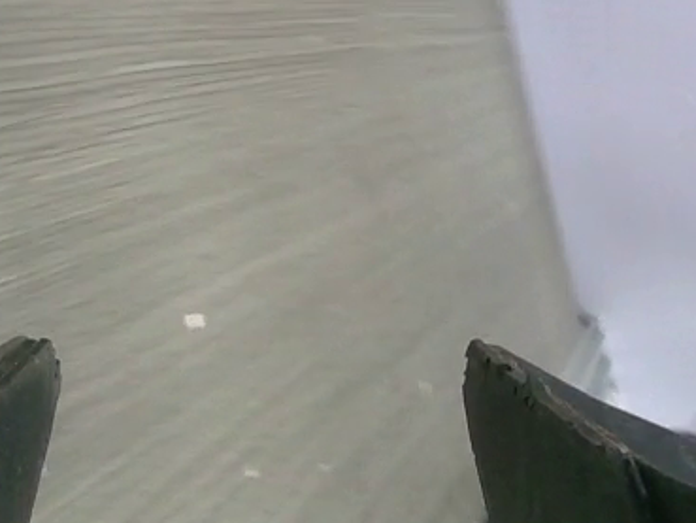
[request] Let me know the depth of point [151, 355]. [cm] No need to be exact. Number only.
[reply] 24
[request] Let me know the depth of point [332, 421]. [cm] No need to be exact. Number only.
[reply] 32
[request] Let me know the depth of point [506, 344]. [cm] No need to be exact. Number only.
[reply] 53
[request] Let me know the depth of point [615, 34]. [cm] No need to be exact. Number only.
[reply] 69
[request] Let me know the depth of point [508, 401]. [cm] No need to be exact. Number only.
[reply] 12
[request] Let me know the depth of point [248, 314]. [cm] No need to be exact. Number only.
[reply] 28
